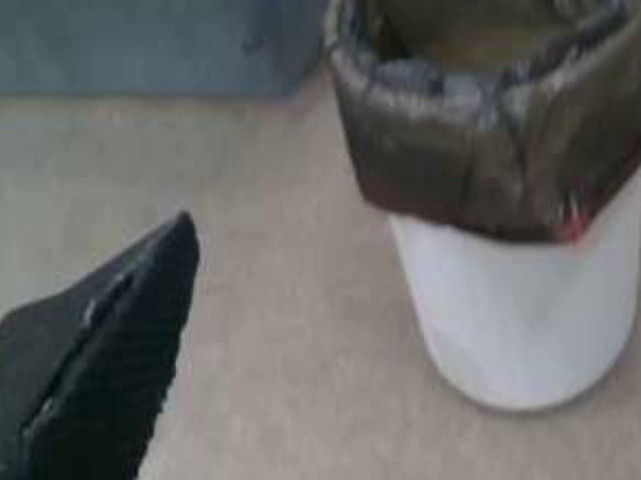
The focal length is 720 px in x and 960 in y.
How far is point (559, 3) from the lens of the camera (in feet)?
2.007

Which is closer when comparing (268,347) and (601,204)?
(601,204)

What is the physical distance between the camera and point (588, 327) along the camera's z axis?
53.5 cm

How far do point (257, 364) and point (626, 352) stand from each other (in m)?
0.348

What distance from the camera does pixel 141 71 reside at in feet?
3.716

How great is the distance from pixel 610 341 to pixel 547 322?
2.90 inches

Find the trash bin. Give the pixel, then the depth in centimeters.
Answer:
[517, 306], 51.7 centimeters

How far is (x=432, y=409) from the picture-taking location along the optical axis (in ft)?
2.027

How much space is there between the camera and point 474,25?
0.630m

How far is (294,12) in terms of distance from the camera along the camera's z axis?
944 millimetres

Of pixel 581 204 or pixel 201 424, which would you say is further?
pixel 201 424

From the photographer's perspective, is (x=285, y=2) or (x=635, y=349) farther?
(x=285, y=2)

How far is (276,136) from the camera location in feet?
3.201

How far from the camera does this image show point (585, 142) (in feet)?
1.414

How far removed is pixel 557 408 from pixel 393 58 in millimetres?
261

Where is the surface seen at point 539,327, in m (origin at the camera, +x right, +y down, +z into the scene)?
(0.165, 0.049, 0.528)

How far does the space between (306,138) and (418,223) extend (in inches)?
17.97

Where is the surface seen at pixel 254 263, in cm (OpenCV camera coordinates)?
(-7.0, 1.9, 82.1)
